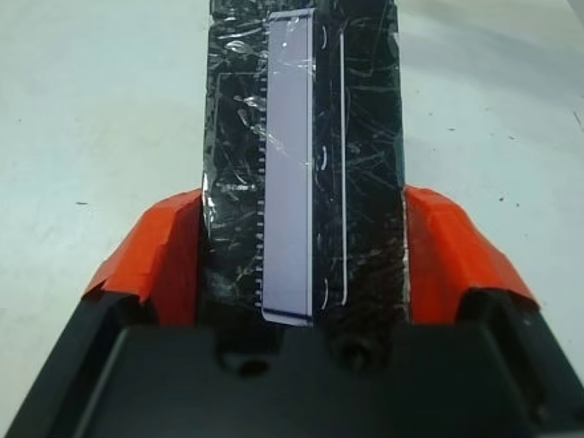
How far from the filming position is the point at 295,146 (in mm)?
124

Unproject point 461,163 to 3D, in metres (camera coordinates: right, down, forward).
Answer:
(0.092, -0.030, 0.215)

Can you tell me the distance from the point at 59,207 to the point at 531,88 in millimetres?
291

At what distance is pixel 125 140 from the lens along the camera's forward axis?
188mm

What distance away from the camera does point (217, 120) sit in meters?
0.13

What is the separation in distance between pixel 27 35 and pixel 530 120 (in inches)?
11.41

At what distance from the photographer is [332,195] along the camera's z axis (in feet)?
0.39

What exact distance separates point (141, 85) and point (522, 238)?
0.20 metres

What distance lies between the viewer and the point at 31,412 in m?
0.06

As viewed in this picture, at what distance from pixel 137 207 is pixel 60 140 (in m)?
0.05

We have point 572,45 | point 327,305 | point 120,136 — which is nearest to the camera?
point 327,305

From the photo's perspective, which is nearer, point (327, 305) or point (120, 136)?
point (327, 305)

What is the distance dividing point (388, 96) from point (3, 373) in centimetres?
15.0

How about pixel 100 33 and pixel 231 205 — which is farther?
pixel 100 33

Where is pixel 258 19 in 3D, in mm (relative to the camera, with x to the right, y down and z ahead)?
(-11, -66, 135)

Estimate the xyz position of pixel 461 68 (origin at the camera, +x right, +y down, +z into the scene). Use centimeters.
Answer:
(11.5, -10.2, 27.3)

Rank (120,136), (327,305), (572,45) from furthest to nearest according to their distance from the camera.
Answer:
(572,45), (120,136), (327,305)

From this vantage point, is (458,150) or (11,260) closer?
(11,260)

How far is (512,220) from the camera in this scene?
196 millimetres

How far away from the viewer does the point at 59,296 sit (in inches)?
5.59

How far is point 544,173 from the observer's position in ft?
0.72

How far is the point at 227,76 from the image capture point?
13.0 centimetres

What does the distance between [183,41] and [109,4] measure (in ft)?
0.16
